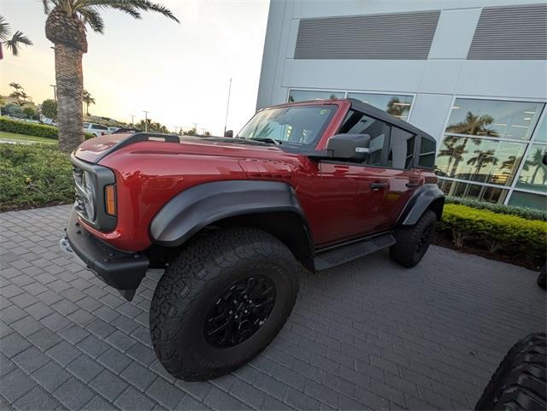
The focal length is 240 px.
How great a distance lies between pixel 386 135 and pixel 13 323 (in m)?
3.82

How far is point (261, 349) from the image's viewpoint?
1.83 m

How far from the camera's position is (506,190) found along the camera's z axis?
730cm

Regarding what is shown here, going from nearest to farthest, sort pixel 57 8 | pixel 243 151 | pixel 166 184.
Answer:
pixel 166 184
pixel 243 151
pixel 57 8

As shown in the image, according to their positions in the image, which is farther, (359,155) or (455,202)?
(455,202)

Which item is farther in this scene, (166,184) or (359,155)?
(359,155)

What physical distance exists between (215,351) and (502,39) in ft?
32.2

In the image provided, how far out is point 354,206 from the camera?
8.00 feet

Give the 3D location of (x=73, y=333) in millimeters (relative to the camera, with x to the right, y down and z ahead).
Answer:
(-1533, 980, 1871)

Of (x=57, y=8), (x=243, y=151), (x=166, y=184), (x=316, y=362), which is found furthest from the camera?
(x=57, y=8)

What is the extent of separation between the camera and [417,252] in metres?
3.91

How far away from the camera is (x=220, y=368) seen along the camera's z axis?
1.61 m

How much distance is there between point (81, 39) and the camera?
6969 mm

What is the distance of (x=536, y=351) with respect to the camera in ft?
4.14

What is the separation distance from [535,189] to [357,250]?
25.9 feet

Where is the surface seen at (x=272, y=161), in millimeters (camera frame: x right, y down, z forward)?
(-9, -304, 1672)

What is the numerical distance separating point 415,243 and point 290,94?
24.6 feet

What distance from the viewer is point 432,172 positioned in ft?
13.1

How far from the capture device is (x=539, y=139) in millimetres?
6734

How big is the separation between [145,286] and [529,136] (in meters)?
9.88

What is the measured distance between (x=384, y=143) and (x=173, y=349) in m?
2.75

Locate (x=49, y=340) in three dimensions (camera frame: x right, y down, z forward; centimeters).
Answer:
(-163, 98, 178)

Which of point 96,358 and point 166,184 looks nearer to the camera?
point 166,184
